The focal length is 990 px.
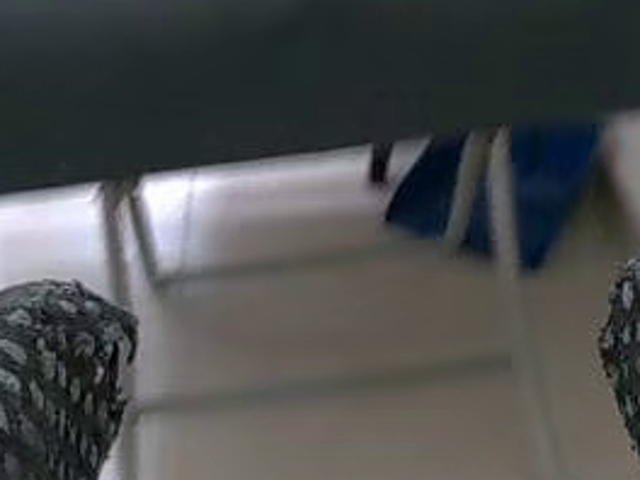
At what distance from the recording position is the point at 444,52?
0.39 metres

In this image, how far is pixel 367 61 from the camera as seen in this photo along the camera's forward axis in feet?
1.27

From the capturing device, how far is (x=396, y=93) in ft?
1.29

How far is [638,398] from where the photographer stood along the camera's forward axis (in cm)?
9.5

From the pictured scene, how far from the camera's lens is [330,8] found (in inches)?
14.92

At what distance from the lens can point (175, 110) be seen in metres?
0.39

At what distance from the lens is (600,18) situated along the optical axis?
1.284 feet

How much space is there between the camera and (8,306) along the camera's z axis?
3.47 inches
